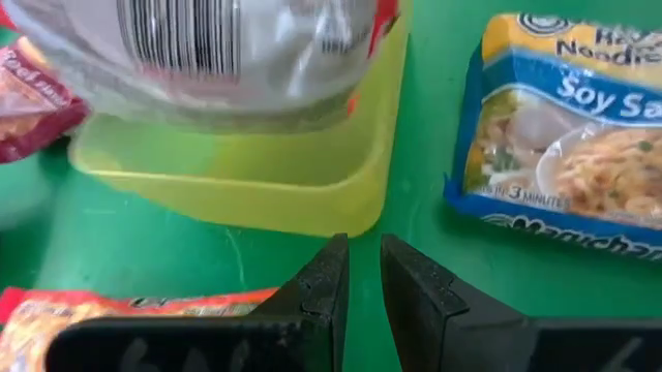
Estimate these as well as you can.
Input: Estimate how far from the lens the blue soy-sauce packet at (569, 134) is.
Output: about 5.2 inches
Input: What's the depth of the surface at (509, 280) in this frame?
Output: about 5.5 inches
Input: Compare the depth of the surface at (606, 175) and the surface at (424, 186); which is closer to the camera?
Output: the surface at (606, 175)
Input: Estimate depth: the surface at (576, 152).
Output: about 5.1 inches
